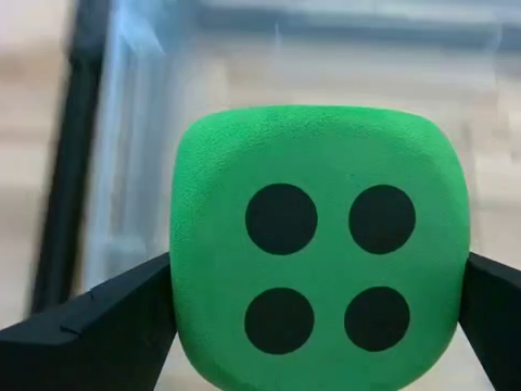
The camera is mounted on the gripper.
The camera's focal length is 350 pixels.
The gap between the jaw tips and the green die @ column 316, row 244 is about 2.8 centimetres.
